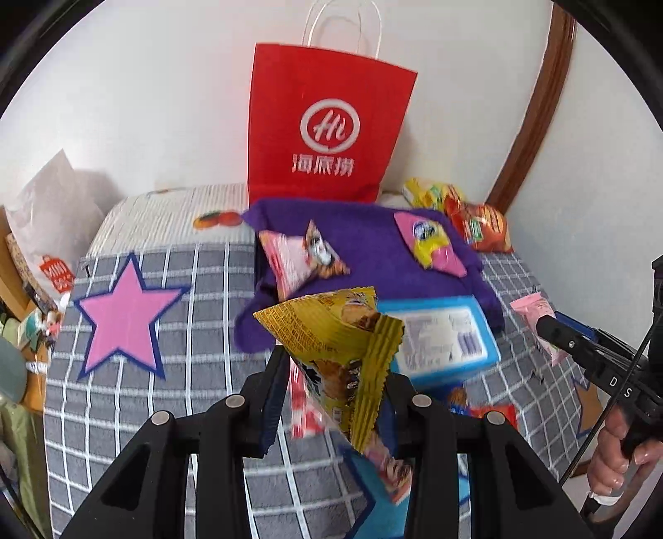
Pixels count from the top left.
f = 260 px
depth from camera for point (281, 291)
a: 11.2 inches
b: 5.2 inches
Answer: a
So how far away from us is the yellow snack packet at (331, 332) in this picture?
a: 5.6 inches
b: 3.6 inches
Answer: b
Depth to point (261, 143), please.
a: 36.1 inches
b: 25.1 inches
c: 12.1 inches
d: 17.4 inches
Answer: c
Depth of point (197, 372) from the viewer?
a: 17.8 inches
b: 8.7 inches
Answer: b
